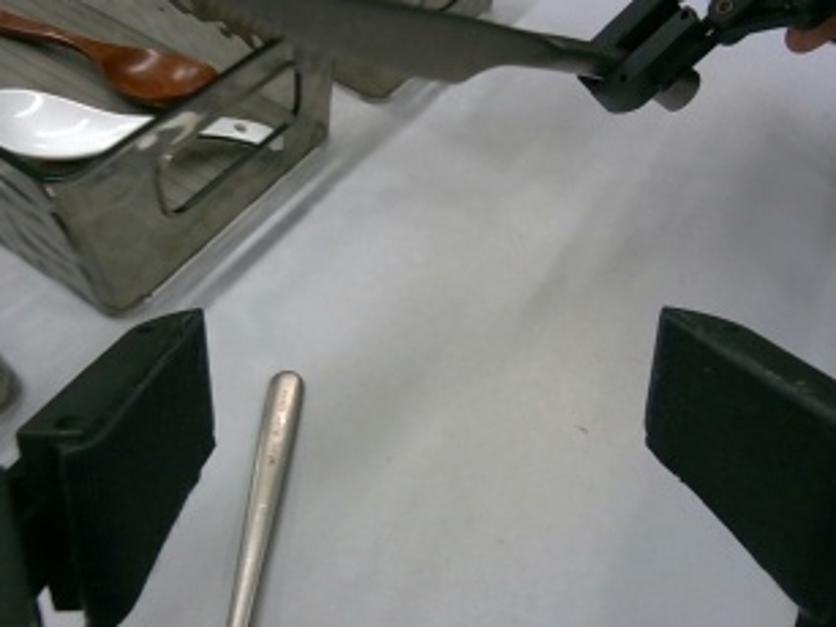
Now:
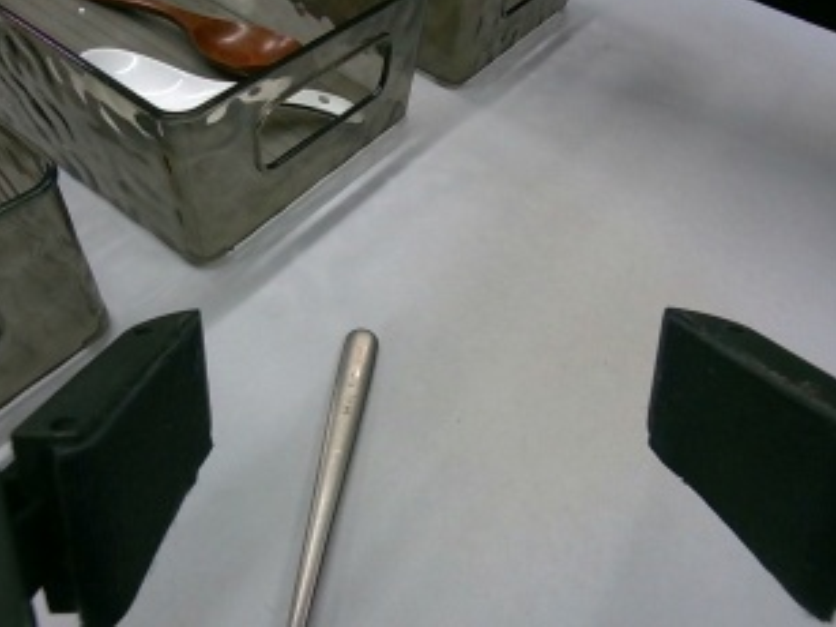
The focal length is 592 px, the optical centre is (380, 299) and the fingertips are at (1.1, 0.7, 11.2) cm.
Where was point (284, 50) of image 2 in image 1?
[198, 78]
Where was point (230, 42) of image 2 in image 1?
[141, 71]
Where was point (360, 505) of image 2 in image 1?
[291, 561]
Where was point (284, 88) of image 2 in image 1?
[193, 124]
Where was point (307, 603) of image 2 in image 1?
out of view
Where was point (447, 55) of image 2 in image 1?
[369, 68]
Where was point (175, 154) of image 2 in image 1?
[68, 213]
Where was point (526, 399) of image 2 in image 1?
[458, 430]
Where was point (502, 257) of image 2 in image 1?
[431, 281]
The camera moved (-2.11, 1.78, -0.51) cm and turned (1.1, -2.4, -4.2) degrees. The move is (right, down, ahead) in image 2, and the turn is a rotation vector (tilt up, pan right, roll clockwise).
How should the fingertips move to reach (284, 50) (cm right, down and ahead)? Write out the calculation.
In image 1: (198, 78)
Lens distortion: small
Without the rotation = (198, 78) rotated by (-1.1, 2.4, 4.2) degrees = (242, 82)
Shift in x = 242 − 284 = -42 px
Pixels from centre = 242 − 380 = -138 px
Depth = (focal length × move right − pixels from centre × move ahead) / shift = (592 × (-2.11) − (-138) × (-0.51)) / (-42) = (-1249.12 − 70.38) / (-42) = -1319.5 / (-42) = 31.4 cm
Right of the camera = (x − centre x) × depth / focal length = (284 − 380) × 31.4 / 592 = -5.1 cm
Down from the camera = (y − centre y) × depth / focal length = (50 − 299) × 31.4 / 592 = -13.2 cm
From the fingertips = (right, down, depth) − fingertips = (-5.1, -13.2, 31.4) − (1.1, 0.7, 11.2) = (-6.2, -13.9, 20.2) cm
Between the fingers? no
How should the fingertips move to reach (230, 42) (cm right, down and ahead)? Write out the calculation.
In image 1: (141, 71)
Lens distortion: small
Without the rotation = (141, 71) rotated by (-1.1, 2.4, 4.2) degrees = (187, 72)
Shift in x = 187 − 230 = -43 px
Pixels from centre = 187 − 380 = -193 px
Depth = (focal length × move right − pixels from centre × move ahead) / shift = (592 × (-2.11) − (-193) × (-0.51)) / (-43) = (-1249.12 − 98.43) / (-43) = -1347.55 / (-43) = 31.3 cm
Right of the camera ≈ -8.1 cm
Down from the camera ≈ -13.7 cm
From the fingertips = (right, down, depth) − fingertips = (-8.1, -13.7, 31.3) − (1.1, 0.7, 11.2) = (-9.2, -14.4, 20.1) cm
Between the fingers? no
